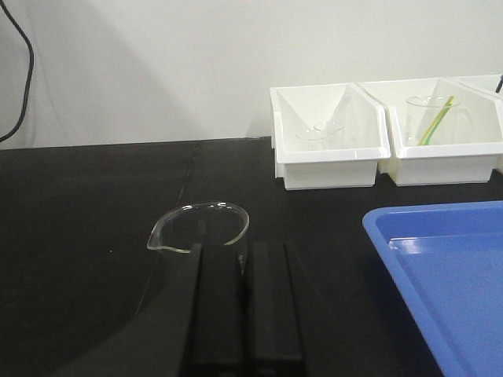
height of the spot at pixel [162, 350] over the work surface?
20.5cm.
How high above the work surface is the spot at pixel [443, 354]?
3.3cm.
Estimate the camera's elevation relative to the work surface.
25.8cm.
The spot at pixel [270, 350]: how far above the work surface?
20.0cm.
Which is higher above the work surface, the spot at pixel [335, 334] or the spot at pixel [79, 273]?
The spot at pixel [335, 334].
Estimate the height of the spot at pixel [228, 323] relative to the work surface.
19.8cm.
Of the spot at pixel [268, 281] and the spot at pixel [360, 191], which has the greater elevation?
The spot at pixel [268, 281].
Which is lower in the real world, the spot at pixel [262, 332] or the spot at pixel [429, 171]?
The spot at pixel [429, 171].
